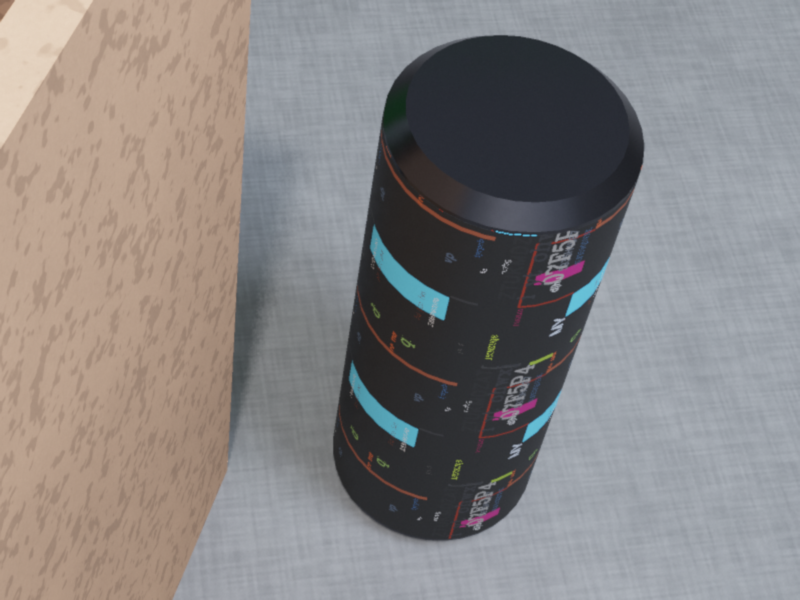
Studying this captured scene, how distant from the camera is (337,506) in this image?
40.4 cm

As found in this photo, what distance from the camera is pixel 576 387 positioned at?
43.5 cm

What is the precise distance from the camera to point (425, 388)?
34.3 centimetres

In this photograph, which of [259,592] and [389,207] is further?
[259,592]

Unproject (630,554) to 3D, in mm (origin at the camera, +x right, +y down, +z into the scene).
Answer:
(60, 66, 405)

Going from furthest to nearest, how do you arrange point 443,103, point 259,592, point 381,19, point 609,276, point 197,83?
point 381,19
point 609,276
point 259,592
point 443,103
point 197,83

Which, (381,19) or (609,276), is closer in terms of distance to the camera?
(609,276)

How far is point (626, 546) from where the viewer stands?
407 mm

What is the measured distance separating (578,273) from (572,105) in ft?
0.111

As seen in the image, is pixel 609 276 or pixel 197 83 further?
pixel 609 276

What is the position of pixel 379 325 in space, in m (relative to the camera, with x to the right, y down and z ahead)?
(-0.004, 0.006, 0.340)

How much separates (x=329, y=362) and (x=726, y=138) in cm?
15.8

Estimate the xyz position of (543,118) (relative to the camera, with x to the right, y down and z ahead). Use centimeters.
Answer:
(2.8, -3.6, 30.9)

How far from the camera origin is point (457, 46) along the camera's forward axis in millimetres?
318

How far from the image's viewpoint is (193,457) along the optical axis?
35.3 cm

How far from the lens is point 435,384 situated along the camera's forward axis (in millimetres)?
341

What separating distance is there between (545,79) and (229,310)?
86mm

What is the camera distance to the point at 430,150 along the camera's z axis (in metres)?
0.300

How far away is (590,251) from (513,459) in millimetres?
80

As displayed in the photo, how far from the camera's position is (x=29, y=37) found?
0.187m

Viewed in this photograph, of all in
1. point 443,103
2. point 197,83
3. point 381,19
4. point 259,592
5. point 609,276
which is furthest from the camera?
point 381,19

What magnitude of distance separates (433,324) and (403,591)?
0.096 metres

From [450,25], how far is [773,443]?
0.584 ft
